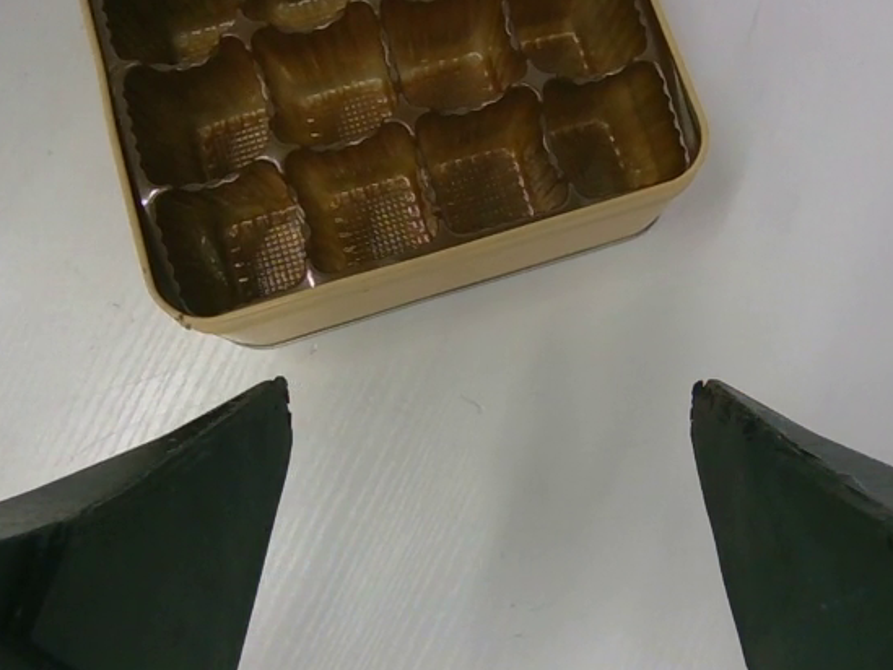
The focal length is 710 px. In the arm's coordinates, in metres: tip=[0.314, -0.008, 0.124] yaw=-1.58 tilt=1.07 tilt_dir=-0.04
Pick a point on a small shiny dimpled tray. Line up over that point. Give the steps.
Small shiny dimpled tray: pixel (405, 113)
Going straight down, the gripper lands at: (475, 416)
Gap right in the image: about -0.024 m
Gap up in the image: about 0.093 m
Image right, in the arm's axes = (cos(yaw), sin(yaw)) = (cos(-1.58), sin(-1.58)) = (-0.009, -1.000)
Image up, in the arm's axes = (-sin(yaw), cos(yaw)) = (1.000, -0.009)
Move = gap right * image right + gap up * image up = -0.024 * (-0.009, -1.000) + 0.093 * (1.000, -0.009) = (0.093, 0.023) m
New position = tip + move = (0.314, -0.008) + (0.093, 0.023) = (0.407, 0.015) m
Length of the move = sqrt(0.093^2 + 0.023^2) = 0.096 m
Lined up to begin with (within 0.02 m)? 0.096 >= 0.02, so no
